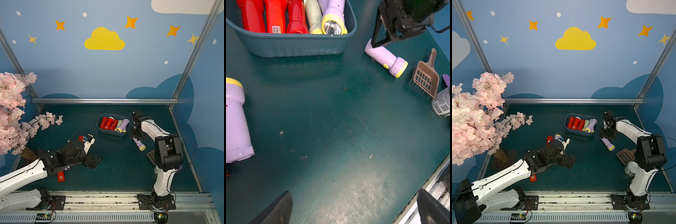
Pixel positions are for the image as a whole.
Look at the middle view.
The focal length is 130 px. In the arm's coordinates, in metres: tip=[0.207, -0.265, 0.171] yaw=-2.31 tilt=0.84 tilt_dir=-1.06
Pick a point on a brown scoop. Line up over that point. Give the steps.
Brown scoop: pixel (426, 79)
Where the gripper would land: (326, 171)
Error right in the image ≈ 0.286 m
Error up in the image ≈ 0.239 m
Image right, in the arm's axes = (cos(yaw), sin(yaw)) = (cos(-2.31), sin(-2.31)) = (-0.674, -0.739)
Image up, in the arm's axes = (-sin(yaw), cos(yaw)) = (0.739, -0.674)
Move = error right × image right + error up × image up = 0.286 × (-0.674, -0.739) + 0.239 × (0.739, -0.674) = (-0.016, -0.372) m
Target = tip + move = (0.207, -0.265) + (-0.016, -0.372) = (0.191, -0.637) m
Length of the move = √((-0.016)² + (-0.372)²) = 0.372 m
Already lined up (within 0.02 m)? 0.372 ≥ 0.02, so no
